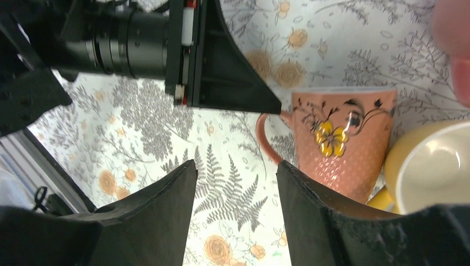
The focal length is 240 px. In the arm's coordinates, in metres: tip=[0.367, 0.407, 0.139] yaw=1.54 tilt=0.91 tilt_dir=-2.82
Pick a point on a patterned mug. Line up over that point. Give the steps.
Patterned mug: at (340, 119)
Going straight down, the gripper lands at: (284, 147)
Gap right in the image ~ 0.059 m
Gap up in the image ~ 0.029 m
Image right, in the arm's axes = (cos(yaw), sin(yaw)) = (cos(1.54), sin(1.54)) = (0.031, 1.000)
Image up, in the arm's axes = (-sin(yaw), cos(yaw)) = (-1.000, 0.031)
Move = gap right * image right + gap up * image up = 0.059 * (0.031, 1.000) + 0.029 * (-1.000, 0.031) = (-0.027, 0.060) m
Target = tip + move = (0.367, 0.407) + (-0.027, 0.060) = (0.340, 0.467) m
Length of the move = sqrt((-0.027)**2 + 0.060**2) = 0.066 m
Already lined up (within 0.02 m)? 0.066 >= 0.02, so no
